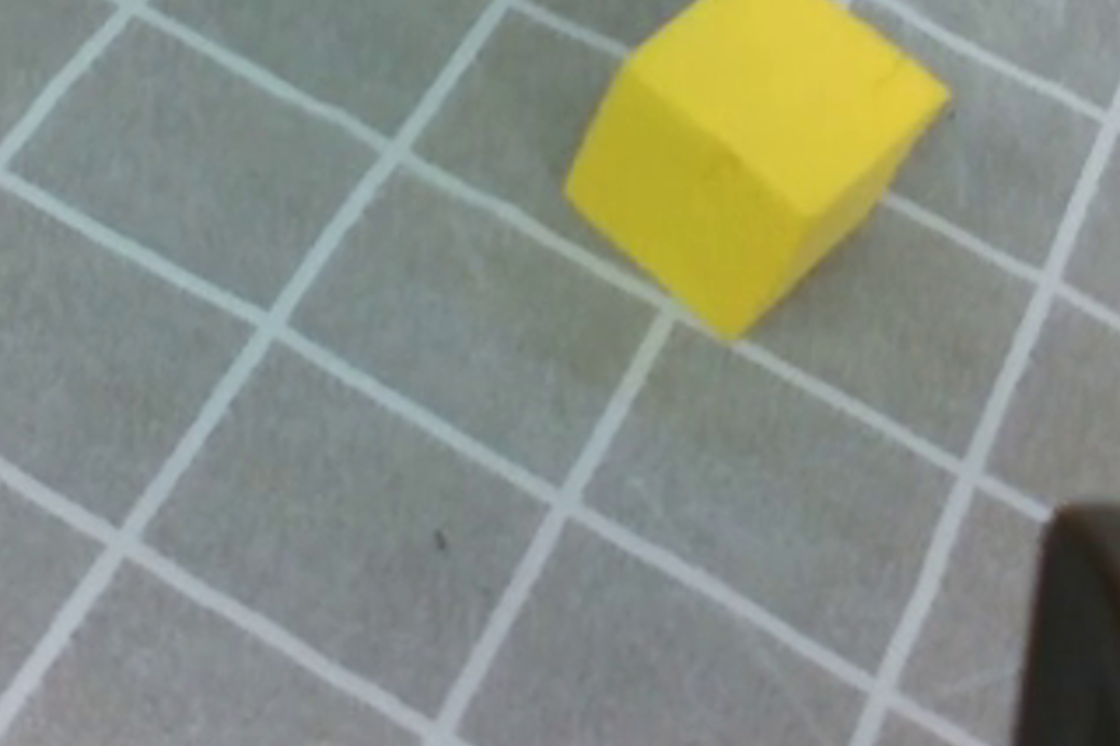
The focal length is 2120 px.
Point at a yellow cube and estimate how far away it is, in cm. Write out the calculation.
Pixel: (757, 124)
Edges: (639, 260), (852, 19)
Apparent size = sqrt((852 - 639)^2 + (260 - 19)^2) = 322 px
True size: about 4.8 cm
Depth = focal length * true size / apparent size = 2120 * 4.8 / 322 = 31.6 cm
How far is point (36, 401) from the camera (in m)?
0.294
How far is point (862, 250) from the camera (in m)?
0.335
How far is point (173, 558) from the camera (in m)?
0.284
